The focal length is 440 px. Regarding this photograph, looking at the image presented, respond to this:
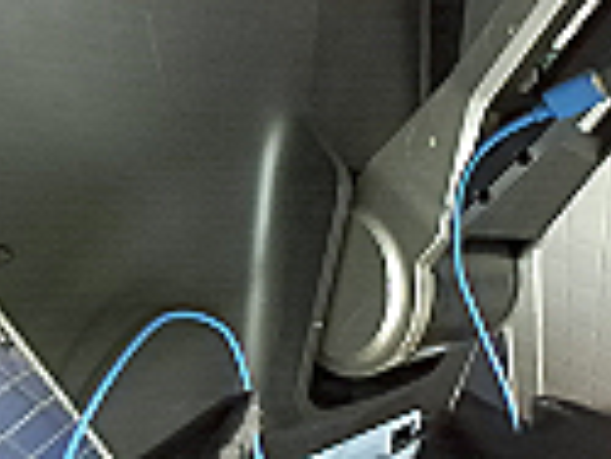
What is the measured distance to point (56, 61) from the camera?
0.715 ft

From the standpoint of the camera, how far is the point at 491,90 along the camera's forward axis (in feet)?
0.842

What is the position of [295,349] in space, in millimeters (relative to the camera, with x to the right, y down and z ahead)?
(-7, 86, 314)

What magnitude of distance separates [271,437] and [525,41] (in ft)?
1.054

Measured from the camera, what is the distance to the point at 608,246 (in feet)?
3.398

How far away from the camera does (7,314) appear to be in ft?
0.706

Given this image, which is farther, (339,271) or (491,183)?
(339,271)

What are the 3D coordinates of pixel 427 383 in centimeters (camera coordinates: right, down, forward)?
(13.6, 17.1, 48.2)

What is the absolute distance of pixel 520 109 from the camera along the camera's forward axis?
26.6 centimetres

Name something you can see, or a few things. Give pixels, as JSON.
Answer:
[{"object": "thin blue cable", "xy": [461, 246]}]

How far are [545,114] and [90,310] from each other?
0.251 m

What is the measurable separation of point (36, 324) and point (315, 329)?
0.556ft

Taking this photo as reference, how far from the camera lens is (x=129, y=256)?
25.3 centimetres

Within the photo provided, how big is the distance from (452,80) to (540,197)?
0.318 feet

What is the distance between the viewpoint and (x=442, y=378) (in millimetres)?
505

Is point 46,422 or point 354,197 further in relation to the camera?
point 46,422

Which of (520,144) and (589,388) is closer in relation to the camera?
(520,144)

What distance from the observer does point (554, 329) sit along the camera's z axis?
133.7cm
